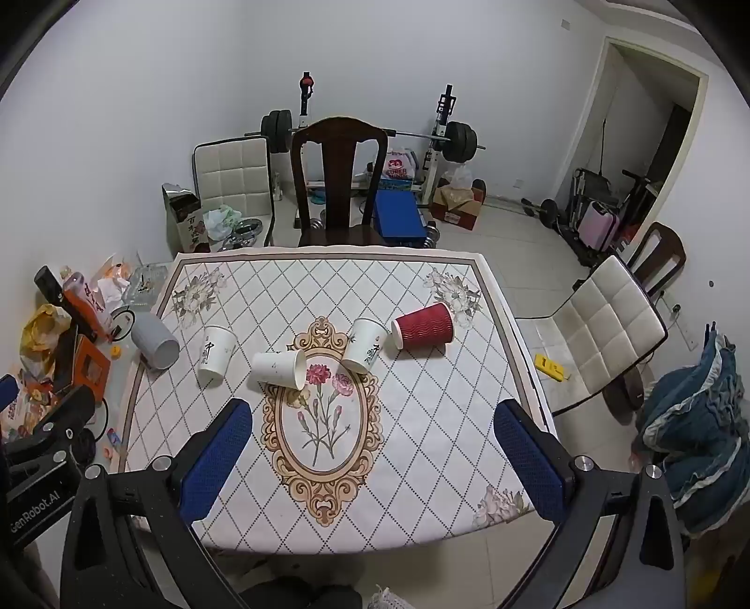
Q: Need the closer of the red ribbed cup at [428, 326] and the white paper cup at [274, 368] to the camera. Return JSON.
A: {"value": "white paper cup"}
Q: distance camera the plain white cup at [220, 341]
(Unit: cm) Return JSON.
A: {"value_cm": 48.9}
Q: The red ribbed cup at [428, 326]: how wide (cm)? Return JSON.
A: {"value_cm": 7.1}
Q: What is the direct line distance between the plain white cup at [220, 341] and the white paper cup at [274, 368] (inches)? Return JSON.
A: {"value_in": 5.1}
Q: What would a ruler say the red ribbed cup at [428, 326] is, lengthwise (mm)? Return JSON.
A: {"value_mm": 119}
